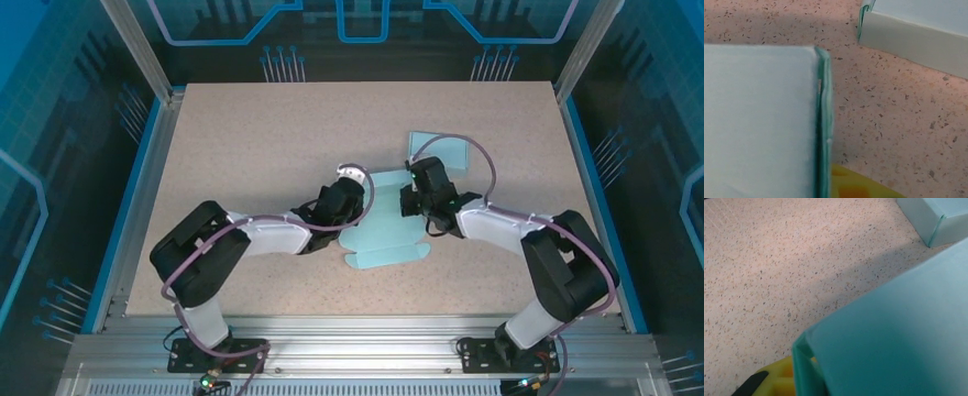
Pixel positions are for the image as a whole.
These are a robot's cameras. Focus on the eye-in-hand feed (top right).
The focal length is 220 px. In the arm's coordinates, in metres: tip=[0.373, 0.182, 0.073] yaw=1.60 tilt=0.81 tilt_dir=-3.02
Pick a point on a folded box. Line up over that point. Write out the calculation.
Folded box: at (937, 10)
Going straight down, the gripper lands at: (815, 175)
Offset right in the picture ≈ 0.072 m
Offset up in the picture ≈ 0.091 m
Picture right, in the arm's axes = (cos(yaw), sin(yaw)) = (cos(1.60), sin(1.60)) = (-0.029, 1.000)
Picture up, in the arm's axes = (-sin(yaw), cos(yaw)) = (-1.000, -0.029)
Move = offset right × picture right + offset up × picture up = 0.072 × (-0.029, 1.000) + 0.091 × (-1.000, -0.029) = (-0.093, 0.069) m
New position = tip + move = (0.373, 0.182) + (-0.093, 0.069) = (0.280, 0.251) m
Length of the move = √((-0.093)² + 0.069²) = 0.116 m
Already lined up (within 0.02 m)? 0.116 ≥ 0.02, so no
